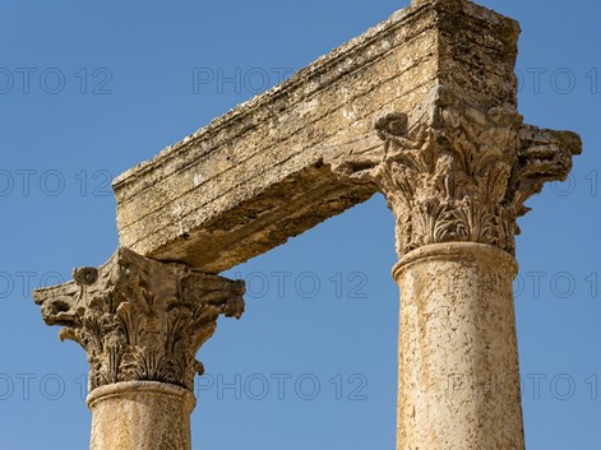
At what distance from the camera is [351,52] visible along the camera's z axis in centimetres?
2092

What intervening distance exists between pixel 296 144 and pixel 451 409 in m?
4.93

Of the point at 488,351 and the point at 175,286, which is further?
the point at 175,286

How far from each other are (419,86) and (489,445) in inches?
171

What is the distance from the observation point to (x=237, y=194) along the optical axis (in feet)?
73.7

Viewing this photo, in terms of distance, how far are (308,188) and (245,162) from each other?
3.98 feet

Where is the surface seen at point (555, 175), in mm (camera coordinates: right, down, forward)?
(2904, -566, 19707)

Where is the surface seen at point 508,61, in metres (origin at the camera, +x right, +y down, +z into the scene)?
(2.43, -1.91, 20.26)

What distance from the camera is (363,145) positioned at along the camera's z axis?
2003 centimetres

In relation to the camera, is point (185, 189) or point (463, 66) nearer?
point (463, 66)

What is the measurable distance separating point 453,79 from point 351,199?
2.86m

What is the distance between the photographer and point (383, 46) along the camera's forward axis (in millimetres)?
20398

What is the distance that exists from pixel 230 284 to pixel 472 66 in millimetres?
6194

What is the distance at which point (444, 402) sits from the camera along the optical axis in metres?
18.0

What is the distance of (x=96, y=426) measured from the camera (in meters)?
23.9

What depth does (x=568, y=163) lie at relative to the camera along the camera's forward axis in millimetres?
19658

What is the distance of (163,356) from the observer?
2399 cm

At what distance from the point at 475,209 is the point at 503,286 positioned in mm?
888

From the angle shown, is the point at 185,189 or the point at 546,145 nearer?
the point at 546,145

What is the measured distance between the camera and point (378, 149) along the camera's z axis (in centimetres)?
1974

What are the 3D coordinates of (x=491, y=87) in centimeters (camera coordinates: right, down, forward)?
(220, -158, 1990)
